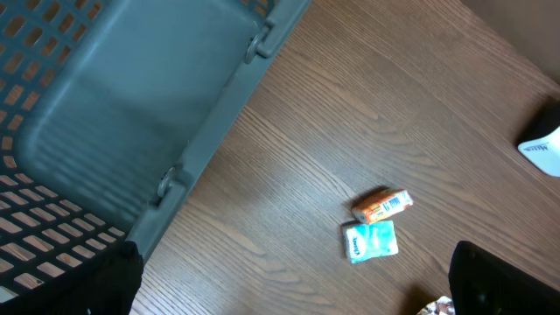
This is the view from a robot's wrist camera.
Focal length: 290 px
1. Which one is more distant from the lens: the spot at pixel 188,115 or the spot at pixel 12,221?
The spot at pixel 188,115
2. Estimate how far from the lens the spot at pixel 192,36 is. In cm, please.
41.8 centimeters
3. Camera-to-spot at pixel 509,37 range? In cm, please.
48.6 centimeters
4. Looking at this photo, is the spot at pixel 266,45 farther from the camera than the spot at pixel 65,66? (yes/no)
No
5. Depth estimate for the spot at pixel 94,101, please. In cm, please.
40.0 centimeters
6. Measure the spot at pixel 509,37 to the spot at pixel 65,66, straight line. In cm, please.
70.3 centimeters
7. How far do you reckon the spot at pixel 266,45 is from the spot at pixel 94,101? In cm, please.
34.3 centimeters
